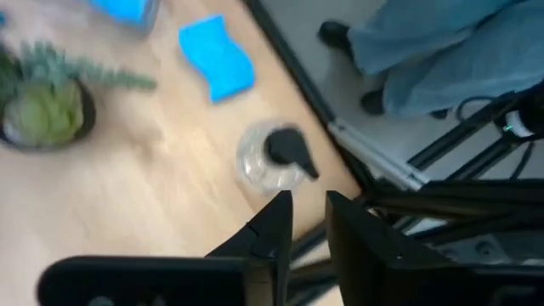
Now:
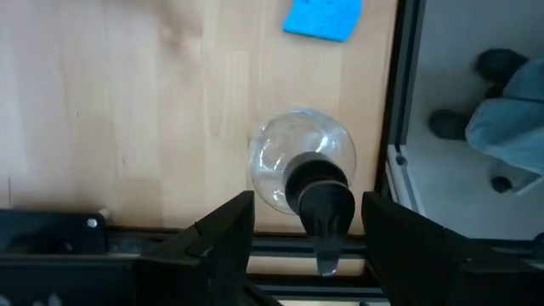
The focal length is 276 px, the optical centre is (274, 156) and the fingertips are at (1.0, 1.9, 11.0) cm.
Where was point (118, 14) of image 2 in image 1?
[99, 159]
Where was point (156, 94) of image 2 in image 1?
[154, 194]
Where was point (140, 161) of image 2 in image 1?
[171, 245]
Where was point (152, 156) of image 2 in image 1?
[178, 239]
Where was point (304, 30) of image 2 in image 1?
[224, 91]
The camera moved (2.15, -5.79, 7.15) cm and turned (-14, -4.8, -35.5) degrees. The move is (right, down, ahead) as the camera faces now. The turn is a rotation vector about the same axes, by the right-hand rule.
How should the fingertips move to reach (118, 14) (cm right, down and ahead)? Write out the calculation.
In image 1: (99, 159)
Lens distortion: small
Without the rotation = (99, 159) rotated by (14, 4.8, 35.5) degrees = (169, -4)
Disparity in x = 169 − 118 = 51 px
Pixels from centre = 169 − 274 = -105 px
Depth = (focal length × move right − pixels from centre × move ahead) ÷ disparity = (276 × 2.15 − (-105) × 7.15) ÷ 51 = (593.4 − (-750.75)) ÷ 51 = 1344.15 ÷ 51 = 26.4 cm
Right of the camera ≈ -15.2 cm
Down from the camera ≈ -13.7 cm
From the fingertips = (right, down, depth) − fingertips = (-15.2, -13.7, 26.4) − (1.0, 1.9, 11.0) = (-16.2, -15.6, 15.4) cm
Between the fingers? no
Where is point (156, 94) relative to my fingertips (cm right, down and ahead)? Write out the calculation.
In image 1: (154, 194)
Lens distortion: small
Without the rotation = (154, 194) rotated by (14, 4.8, 35.5) degrees = (197, 61)
Disparity in x = 197 − 156 = 41 px
Pixels from centre = 197 − 274 = -77 px
Depth = (focal length × move right − pixels from centre × move ahead) ÷ disparity = (276 × 2.15 − (-77) × 7.15) ÷ 41 = (593.4 − (-550.55)) ÷ 41 = 1143.95 ÷ 41 = 27.9 cm
Right of the camera = (x − centre x) × depth ÷ focal length = (156 − 274) × 27.9 ÷ 276 = -11.9 cm
Down from the camera = (y − centre y) × depth ÷ focal length = (94 − 156) × 27.9 ÷ 276 = -6.3 cm
From the fingertips = (right, down, depth) − fingertips = (-11.9, -6.3, 27.9) − (1.0, 1.9, 11.0) = (-12.9, -8.2, 16.9) cm
Between the fingers? no
